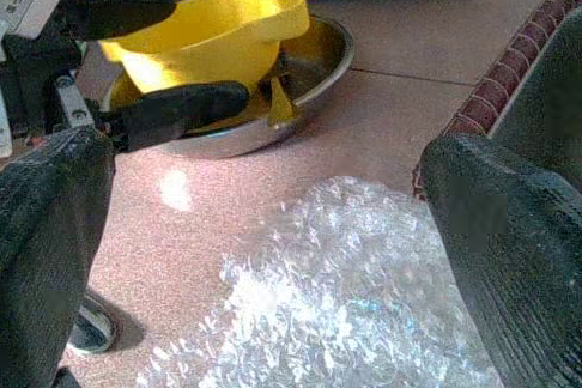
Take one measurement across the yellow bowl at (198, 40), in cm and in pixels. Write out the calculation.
Physical size ≈ 10.4 cm
Edges: (104, 40), (282, 40)
Apparent size = 282 - 104 = 178 px
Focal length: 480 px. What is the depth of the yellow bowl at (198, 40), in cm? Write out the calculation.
Distance from the camera = focal length · physical size / apparent size = 480 · 10.4 / 178 = 28.0 cm
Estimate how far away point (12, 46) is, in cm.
19.6
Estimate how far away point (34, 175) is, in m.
0.073
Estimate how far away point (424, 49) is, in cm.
31.6
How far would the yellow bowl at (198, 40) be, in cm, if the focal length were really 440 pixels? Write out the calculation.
Distance from the camera = focal length · physical size / apparent size = 440 · 10.4 / 178 = 25.7 cm
